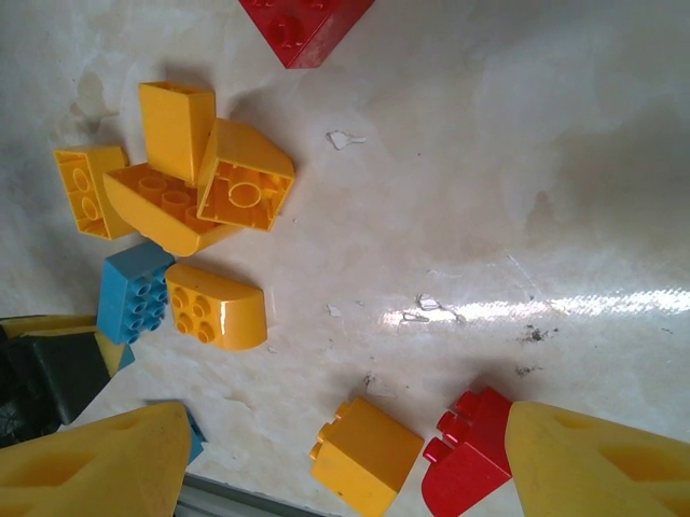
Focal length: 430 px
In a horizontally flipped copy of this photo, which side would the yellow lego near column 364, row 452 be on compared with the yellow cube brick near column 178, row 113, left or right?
left

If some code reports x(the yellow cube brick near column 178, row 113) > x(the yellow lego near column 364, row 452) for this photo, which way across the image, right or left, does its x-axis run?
left

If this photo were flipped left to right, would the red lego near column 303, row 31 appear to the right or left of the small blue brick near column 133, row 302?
left

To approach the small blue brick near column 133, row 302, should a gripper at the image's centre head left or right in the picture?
left

